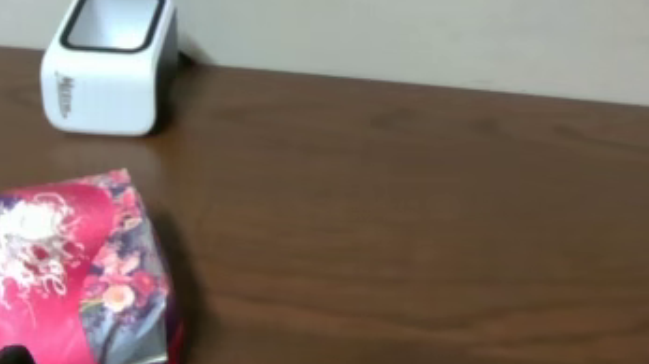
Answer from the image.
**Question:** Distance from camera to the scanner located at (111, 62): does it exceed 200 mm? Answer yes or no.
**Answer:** Yes

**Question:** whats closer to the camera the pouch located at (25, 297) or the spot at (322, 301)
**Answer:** It's the pouch located at (25, 297).

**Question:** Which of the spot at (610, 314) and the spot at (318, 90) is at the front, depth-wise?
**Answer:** Looks like the spot at (610, 314).

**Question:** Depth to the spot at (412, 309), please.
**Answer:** That's 344 mm.

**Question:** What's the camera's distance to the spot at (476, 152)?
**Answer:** The depth is 503 mm.

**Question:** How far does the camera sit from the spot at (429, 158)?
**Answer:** Maybe 489 mm.

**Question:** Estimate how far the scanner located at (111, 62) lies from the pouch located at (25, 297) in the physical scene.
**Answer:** It's about 254 mm.

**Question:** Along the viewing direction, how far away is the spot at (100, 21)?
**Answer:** That's 499 mm.

